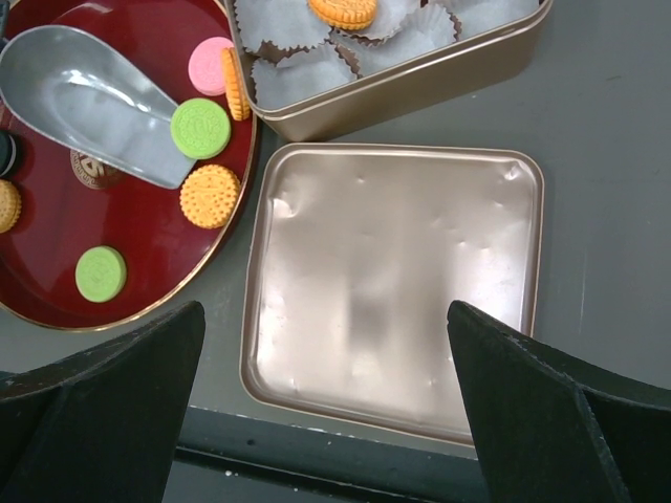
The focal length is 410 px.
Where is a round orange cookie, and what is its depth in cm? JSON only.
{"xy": [211, 191], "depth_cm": 30.3}
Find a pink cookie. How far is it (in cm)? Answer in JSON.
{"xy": [206, 72], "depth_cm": 32.0}
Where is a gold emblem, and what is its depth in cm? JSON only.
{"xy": [96, 175], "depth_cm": 34.4}
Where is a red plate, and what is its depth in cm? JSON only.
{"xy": [131, 215], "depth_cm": 33.2}
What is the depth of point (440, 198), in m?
0.28
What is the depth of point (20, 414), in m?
0.06
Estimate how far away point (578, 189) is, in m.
0.26
